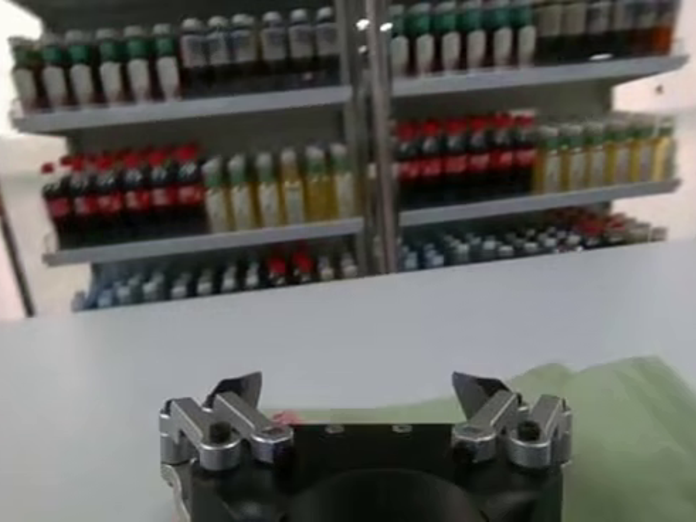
[INFO] the spot at (217,160) depth (from camera): 1.29 metres.
[INFO] the spot at (149,268) compared to the spot at (105,223), nearer: The spot at (105,223).
[INFO] estimated depth of the spot at (410,53): 1.29 metres.
[INFO] depth of the spot at (291,210): 1.32 metres.
[INFO] viewer distance to the spot at (268,292): 0.61 metres.
[INFO] real distance the spot at (217,160) to the spot at (468,43): 0.76 metres.
[INFO] estimated depth of the spot at (468,43): 1.30 metres.
